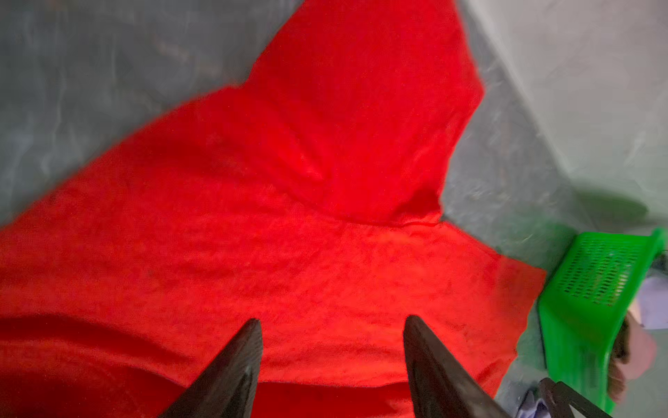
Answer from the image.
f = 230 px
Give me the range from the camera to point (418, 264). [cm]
23.5 cm.
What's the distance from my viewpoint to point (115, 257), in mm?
117 mm.
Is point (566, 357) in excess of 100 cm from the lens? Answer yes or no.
No.
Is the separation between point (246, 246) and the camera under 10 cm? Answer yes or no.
No.
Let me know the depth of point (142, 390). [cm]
13.1 cm.
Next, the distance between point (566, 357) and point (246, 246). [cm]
61.9 cm.
